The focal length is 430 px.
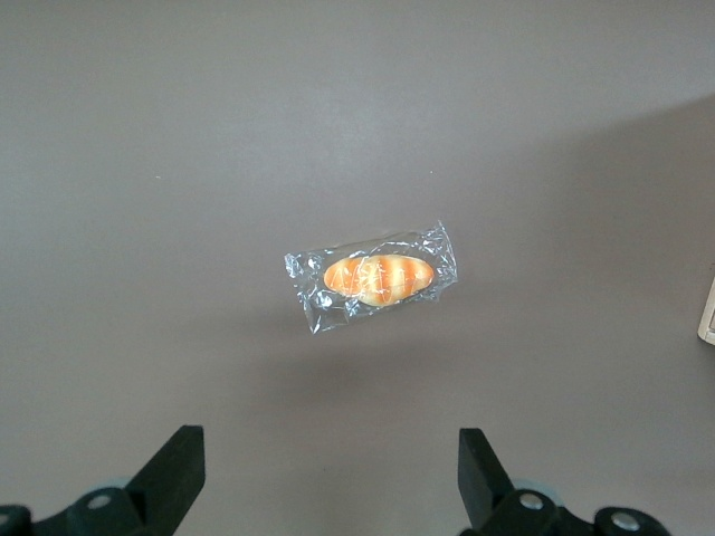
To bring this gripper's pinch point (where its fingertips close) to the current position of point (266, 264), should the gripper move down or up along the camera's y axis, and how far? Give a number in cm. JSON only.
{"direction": "up", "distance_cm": 6.5}

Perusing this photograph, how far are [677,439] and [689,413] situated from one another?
0.129 ft

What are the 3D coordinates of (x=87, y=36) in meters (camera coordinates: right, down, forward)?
(-0.311, -0.271, 0.492)

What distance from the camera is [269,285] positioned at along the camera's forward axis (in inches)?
21.29

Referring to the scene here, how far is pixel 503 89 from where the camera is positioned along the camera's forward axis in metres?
0.52

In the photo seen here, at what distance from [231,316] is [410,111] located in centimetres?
33.4

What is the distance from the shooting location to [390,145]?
0.52m

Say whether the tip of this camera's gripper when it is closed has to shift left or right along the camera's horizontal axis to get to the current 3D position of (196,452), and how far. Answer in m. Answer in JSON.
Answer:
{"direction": "left", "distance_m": 0.042}

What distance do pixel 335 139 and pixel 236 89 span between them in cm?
12.9

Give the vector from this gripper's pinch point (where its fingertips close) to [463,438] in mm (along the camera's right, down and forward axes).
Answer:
(46, 2, -20)

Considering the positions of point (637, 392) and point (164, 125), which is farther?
point (637, 392)

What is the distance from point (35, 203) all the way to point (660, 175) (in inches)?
30.24

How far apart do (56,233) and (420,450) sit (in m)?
0.54

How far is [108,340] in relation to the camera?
1.791ft

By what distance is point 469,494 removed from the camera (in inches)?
5.14

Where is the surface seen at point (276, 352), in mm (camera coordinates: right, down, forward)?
(-107, 100, 554)

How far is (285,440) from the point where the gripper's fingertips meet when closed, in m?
0.45

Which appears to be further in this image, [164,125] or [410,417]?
[410,417]

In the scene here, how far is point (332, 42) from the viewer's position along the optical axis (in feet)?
1.65

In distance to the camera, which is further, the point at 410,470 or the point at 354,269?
the point at 410,470

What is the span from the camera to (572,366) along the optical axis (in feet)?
1.87

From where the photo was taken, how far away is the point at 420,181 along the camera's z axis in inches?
20.83

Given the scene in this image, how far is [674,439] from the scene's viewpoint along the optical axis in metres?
0.59

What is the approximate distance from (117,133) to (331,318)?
1.105ft

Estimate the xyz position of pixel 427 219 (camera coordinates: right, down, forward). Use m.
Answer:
(0.082, -0.067, 0.536)
